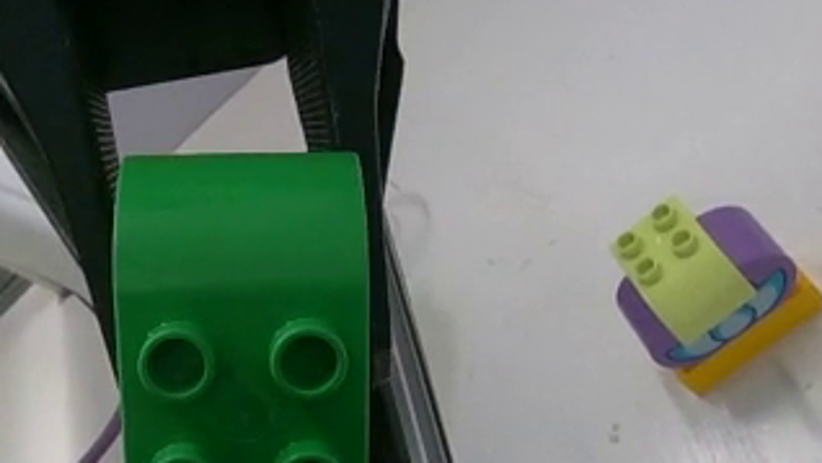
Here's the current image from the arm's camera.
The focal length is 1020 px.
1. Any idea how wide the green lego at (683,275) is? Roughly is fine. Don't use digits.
Thirty-one millimetres
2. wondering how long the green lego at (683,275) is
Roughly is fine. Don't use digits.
Forty-nine millimetres
